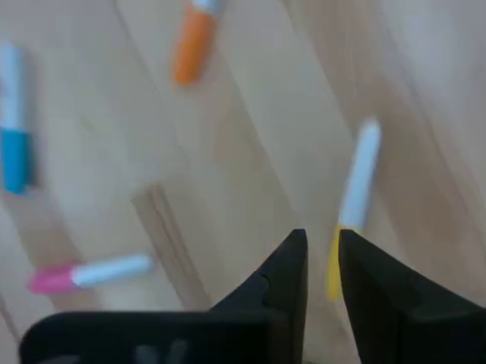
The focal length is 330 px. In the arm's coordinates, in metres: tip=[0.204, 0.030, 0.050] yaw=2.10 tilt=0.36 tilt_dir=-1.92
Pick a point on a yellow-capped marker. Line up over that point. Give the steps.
Yellow-capped marker: at (353, 200)
Spot straight below the gripper: (338, 210)
Offset right in the image ≈ 0.007 m
Offset up in the image ≈ 0.006 m
Image right, in the arm's axes = (cos(yaw), sin(yaw)) = (cos(2.10), sin(2.10)) = (-0.505, 0.863)
Image up, in the arm's axes = (-sin(yaw), cos(yaw)) = (-0.863, -0.505)
Move = offset right × image right + offset up × image up = 0.007 × (-0.505, 0.863) + 0.006 × (-0.863, -0.505) = (-0.009, 0.003) m
Target = tip + move = (0.204, 0.030) + (-0.009, 0.003) = (0.195, 0.033) m
Length of the move = √((-0.009)² + 0.003²) = 0.009 m
Already lined up (within 0.02 m)? 0.009 < 0.02, so yes
